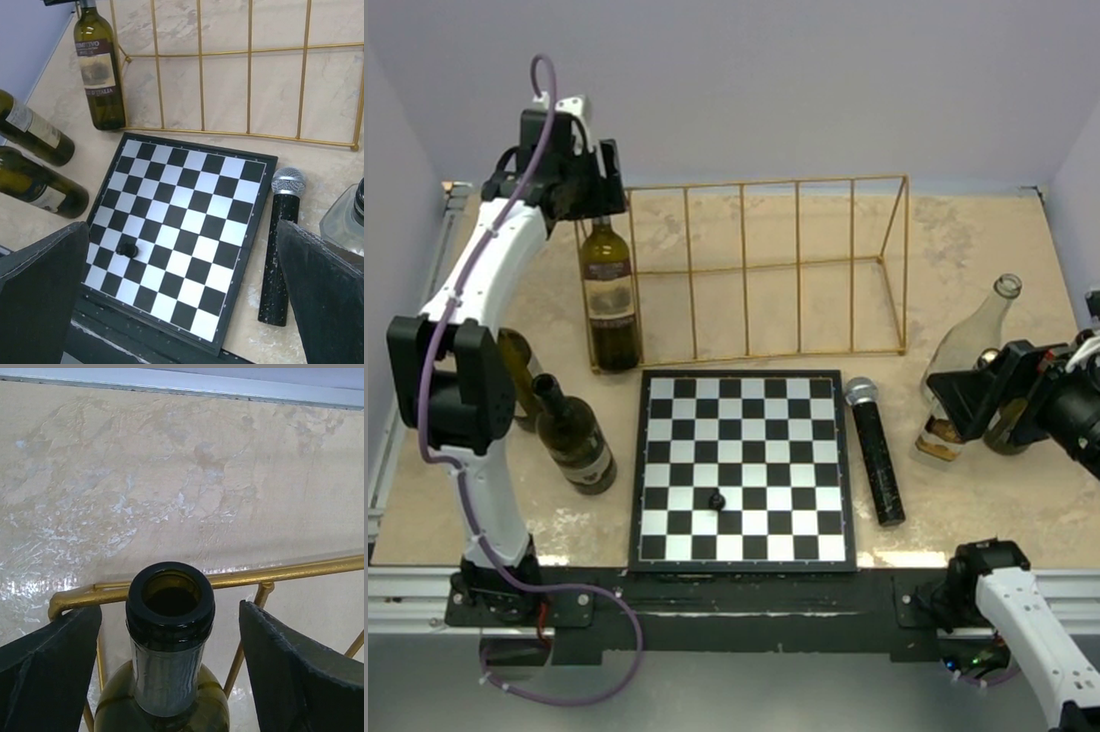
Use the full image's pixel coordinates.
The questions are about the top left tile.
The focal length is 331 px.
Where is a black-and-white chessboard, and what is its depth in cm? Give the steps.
Position in the image: (174, 228)
Opposite edges: (142, 320), (197, 144)
Size in the image = √((197 − 142)² + (320 − 144)²) = 184 px
Real size ≈ 31.3 cm
Distance from the camera = focal length × real size ÷ size in the image = 331 × 31.3 ÷ 184 = 56.3 cm
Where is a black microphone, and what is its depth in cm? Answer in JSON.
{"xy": [274, 284], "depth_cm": 45.2}
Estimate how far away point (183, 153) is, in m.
0.604
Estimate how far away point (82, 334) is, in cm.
56.2
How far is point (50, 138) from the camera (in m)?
0.676
